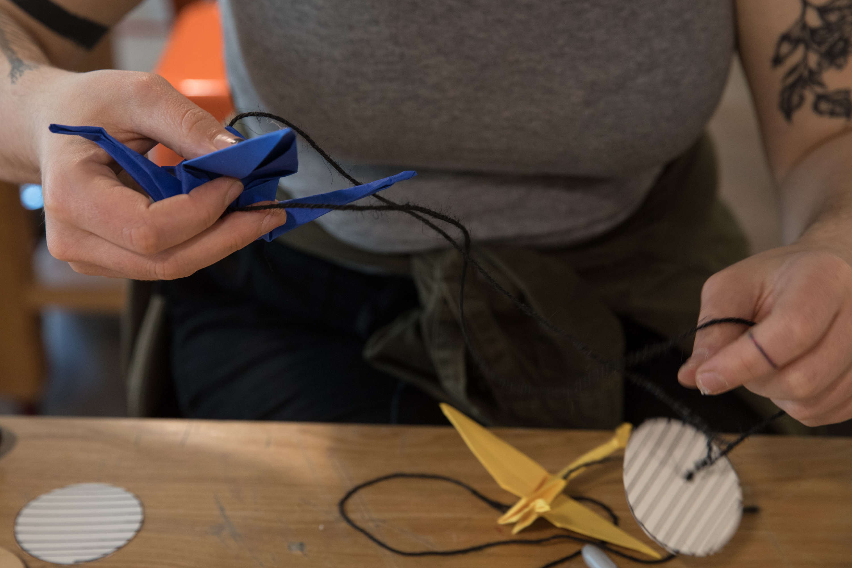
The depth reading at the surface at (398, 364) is 66.6 cm.
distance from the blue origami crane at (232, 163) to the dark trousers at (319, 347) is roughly 31.8 cm
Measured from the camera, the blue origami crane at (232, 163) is 40.0 cm away.
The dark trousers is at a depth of 69.9 cm.
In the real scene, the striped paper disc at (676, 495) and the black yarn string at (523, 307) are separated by 14.2 cm, point to point.
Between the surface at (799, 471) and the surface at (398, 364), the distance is 29.3 cm.
